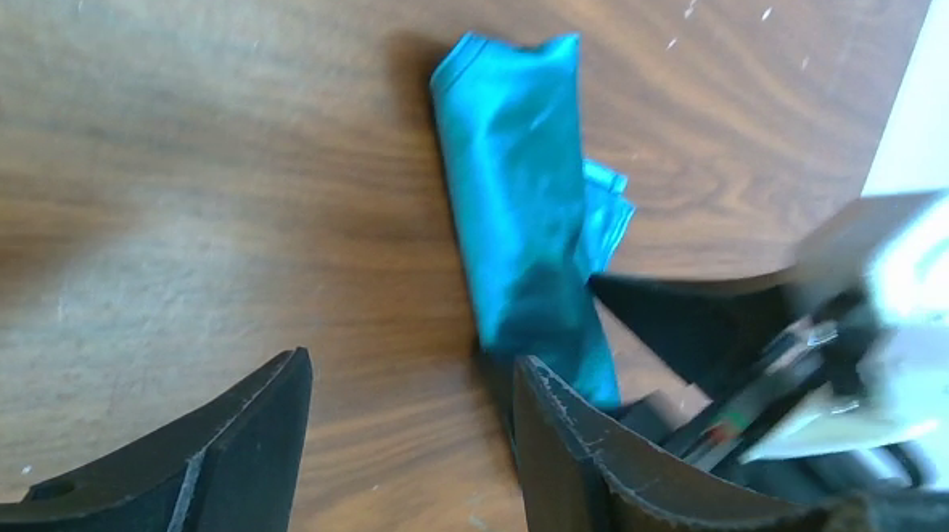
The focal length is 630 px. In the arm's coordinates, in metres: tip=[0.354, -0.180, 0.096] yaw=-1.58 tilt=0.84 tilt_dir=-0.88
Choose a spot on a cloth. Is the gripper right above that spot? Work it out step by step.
Cloth: pixel (542, 214)
Going straight down, the gripper lands at: (256, 275)
Offset right in the picture ≈ 0.112 m
Offset up in the picture ≈ 0.007 m
Picture right, in the arm's axes = (cos(yaw), sin(yaw)) = (cos(-1.58), sin(-1.58)) = (-0.009, -1.000)
Picture up, in the arm's axes = (-sin(yaw), cos(yaw)) = (1.000, -0.009)
Move = offset right · picture right + offset up · picture up = 0.112 · (-0.009, -1.000) + 0.007 · (1.000, -0.009) = (0.006, -0.112) m
Goal = tip + move = (0.354, -0.180) + (0.006, -0.112) = (0.360, -0.292) m
Length of the move = √(0.006² + (-0.112)²) = 0.112 m
Lined up (within 0.02 m)? 0.112 ≥ 0.02, so no
